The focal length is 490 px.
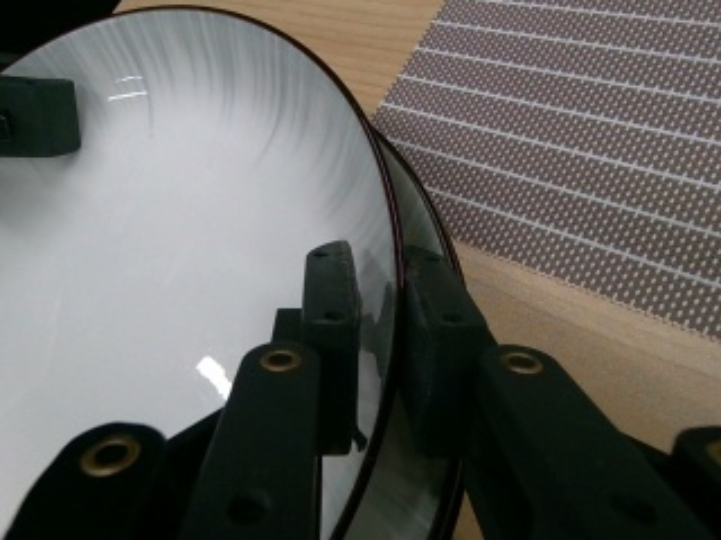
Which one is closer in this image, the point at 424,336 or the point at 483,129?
the point at 424,336

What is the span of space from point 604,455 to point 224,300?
11.1 cm

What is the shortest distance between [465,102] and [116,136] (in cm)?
11.8

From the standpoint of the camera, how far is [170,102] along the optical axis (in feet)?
0.49

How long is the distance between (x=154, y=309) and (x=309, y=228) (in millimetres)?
64

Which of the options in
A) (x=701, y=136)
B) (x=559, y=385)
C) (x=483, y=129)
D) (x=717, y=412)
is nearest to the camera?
(x=559, y=385)

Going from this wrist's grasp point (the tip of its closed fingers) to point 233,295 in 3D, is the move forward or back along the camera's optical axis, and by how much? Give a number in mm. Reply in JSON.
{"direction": "forward", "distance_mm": 29}

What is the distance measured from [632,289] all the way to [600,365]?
0.070 feet

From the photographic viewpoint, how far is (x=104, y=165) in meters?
0.17

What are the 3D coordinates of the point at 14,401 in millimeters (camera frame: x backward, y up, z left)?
(-158, -45, 117)

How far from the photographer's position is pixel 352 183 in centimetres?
10.5

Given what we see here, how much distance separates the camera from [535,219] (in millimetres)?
141

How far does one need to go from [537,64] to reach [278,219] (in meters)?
0.10

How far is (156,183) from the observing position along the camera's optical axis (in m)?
0.16

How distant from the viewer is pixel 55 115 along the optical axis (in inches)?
5.77

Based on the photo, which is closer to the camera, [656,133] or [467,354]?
[467,354]

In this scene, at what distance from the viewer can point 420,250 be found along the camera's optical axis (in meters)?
0.10

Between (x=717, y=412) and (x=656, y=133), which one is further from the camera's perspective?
(x=656, y=133)

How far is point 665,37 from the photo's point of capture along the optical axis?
5.92 inches

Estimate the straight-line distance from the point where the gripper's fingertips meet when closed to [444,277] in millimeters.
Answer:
28

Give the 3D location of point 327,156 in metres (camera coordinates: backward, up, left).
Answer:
(-0.114, 0.027, 0.008)

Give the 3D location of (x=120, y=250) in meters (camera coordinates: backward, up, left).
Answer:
(-0.163, 0.007, 0.082)

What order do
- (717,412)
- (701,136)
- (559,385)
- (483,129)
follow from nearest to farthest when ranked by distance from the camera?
(559,385)
(717,412)
(701,136)
(483,129)

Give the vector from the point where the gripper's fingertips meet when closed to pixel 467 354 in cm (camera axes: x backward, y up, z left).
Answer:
(3.9, -0.6, -1.4)

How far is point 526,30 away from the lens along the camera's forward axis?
16.7 cm

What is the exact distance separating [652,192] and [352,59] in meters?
0.12

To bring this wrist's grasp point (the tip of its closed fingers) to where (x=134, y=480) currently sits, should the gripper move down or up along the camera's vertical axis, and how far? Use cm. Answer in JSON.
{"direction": "down", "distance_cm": 1.6}
